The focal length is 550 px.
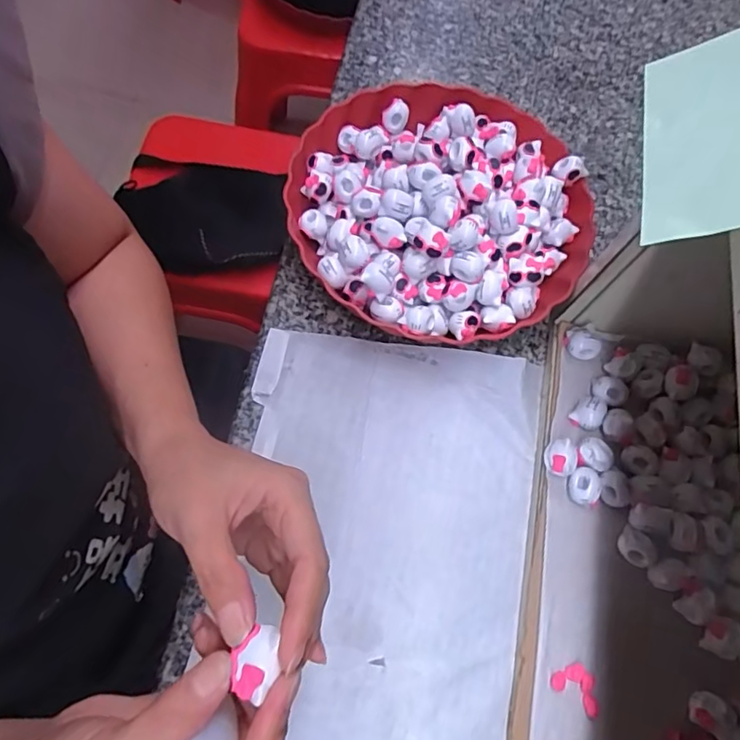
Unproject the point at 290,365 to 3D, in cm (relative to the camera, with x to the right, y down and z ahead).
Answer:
(-6.2, -0.3, 42.3)

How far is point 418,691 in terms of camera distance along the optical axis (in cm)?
34.9

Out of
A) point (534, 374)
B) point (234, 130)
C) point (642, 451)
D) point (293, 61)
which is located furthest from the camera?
point (293, 61)

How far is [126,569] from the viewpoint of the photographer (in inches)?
15.33

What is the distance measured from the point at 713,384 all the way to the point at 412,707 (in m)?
0.323

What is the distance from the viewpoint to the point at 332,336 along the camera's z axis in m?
0.439

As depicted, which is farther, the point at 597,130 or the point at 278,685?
the point at 597,130

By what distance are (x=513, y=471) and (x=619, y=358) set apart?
121 mm

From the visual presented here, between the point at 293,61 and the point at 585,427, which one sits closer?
the point at 585,427

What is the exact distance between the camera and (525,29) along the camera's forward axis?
0.626 meters

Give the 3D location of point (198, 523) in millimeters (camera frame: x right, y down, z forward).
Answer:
(-71, 64, 228)

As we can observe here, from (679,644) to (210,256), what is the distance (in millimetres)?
669

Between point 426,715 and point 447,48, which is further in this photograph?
point 447,48

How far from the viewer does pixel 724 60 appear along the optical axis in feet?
0.780

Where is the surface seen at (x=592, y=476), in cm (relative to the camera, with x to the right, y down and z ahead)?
(15.6, 7.5, 38.5)

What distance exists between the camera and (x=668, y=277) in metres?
0.376

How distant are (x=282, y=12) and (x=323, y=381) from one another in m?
0.876

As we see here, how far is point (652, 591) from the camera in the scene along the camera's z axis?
0.375m

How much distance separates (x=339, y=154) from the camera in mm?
477

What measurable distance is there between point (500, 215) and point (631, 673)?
0.327 meters

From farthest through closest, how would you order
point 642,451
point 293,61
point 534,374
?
point 293,61 → point 534,374 → point 642,451

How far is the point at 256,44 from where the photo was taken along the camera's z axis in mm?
1018

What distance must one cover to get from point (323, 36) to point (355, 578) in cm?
93.2
